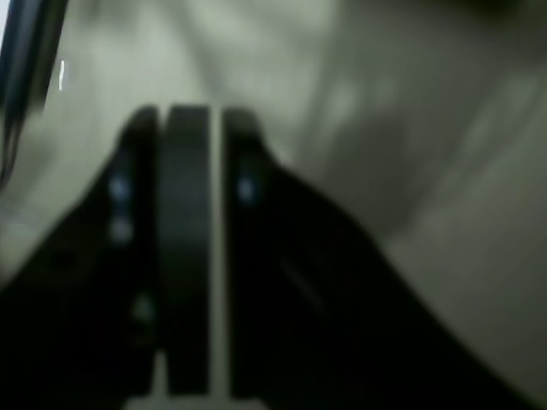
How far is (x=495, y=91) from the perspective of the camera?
664 millimetres

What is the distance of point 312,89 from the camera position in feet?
2.172

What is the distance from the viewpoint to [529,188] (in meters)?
0.706

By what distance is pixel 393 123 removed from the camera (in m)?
0.676

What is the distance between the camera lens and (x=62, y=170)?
0.689 meters
